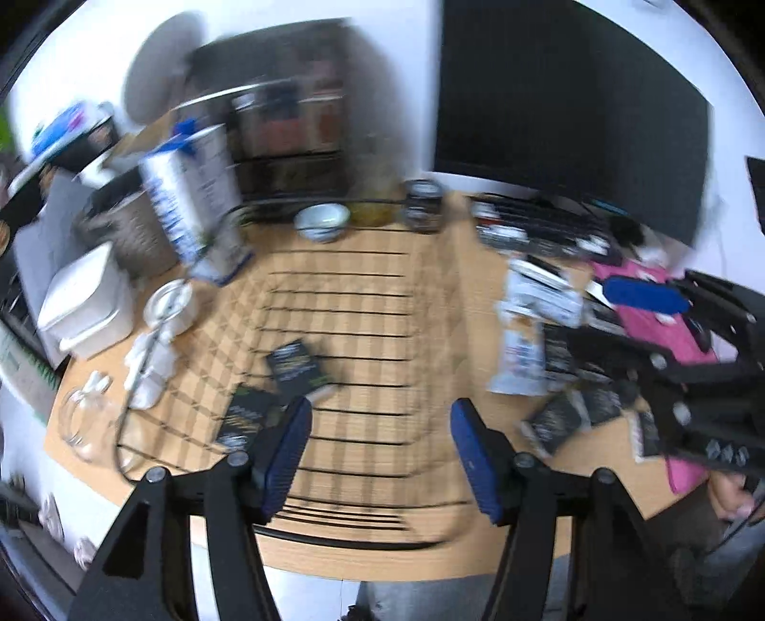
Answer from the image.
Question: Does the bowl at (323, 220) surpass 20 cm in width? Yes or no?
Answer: No

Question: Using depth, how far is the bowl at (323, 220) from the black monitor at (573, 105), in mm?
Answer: 370 mm

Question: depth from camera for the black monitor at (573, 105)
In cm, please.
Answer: 22.3 cm

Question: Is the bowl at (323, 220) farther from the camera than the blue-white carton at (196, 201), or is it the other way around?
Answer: The bowl

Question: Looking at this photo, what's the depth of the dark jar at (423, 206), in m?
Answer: 0.381 m

